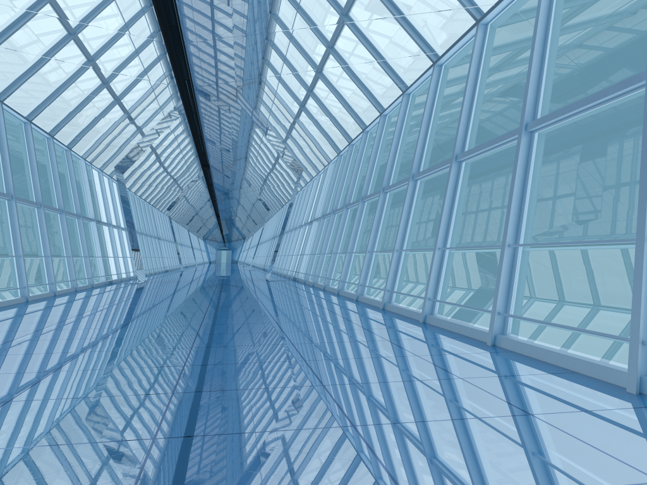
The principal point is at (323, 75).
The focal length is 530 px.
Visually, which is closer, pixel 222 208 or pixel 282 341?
pixel 282 341

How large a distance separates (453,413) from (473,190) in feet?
98.4

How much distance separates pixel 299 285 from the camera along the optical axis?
16741mm

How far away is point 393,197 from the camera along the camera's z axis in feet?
88.6

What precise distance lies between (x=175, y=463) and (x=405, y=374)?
7.18 ft

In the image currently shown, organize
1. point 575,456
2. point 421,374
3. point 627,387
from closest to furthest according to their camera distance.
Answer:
point 575,456 < point 627,387 < point 421,374

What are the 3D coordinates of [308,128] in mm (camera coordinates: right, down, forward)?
(-411, 1397, 14198)

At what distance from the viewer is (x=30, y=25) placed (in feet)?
24.4

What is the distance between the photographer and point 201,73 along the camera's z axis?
27.5ft

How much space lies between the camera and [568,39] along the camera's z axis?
44187mm

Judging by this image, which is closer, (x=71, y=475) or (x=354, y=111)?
(x=71, y=475)

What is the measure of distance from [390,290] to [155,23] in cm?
595

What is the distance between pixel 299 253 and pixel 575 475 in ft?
64.7

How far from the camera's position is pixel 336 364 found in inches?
174

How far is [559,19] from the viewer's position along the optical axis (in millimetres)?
44798

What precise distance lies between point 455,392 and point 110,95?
28.2 ft

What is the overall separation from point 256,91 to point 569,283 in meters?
32.7

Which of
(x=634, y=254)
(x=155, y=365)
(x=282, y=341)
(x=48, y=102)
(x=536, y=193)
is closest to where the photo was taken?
(x=155, y=365)

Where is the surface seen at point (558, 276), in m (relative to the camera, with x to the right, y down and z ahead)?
(14.95, 12.81, 34.07)

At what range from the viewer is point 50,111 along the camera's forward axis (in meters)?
12.9

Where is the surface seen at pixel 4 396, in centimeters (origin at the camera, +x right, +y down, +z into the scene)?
(-210, 211, 352)

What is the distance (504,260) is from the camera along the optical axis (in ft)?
18.1

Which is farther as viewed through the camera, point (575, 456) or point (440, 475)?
point (575, 456)
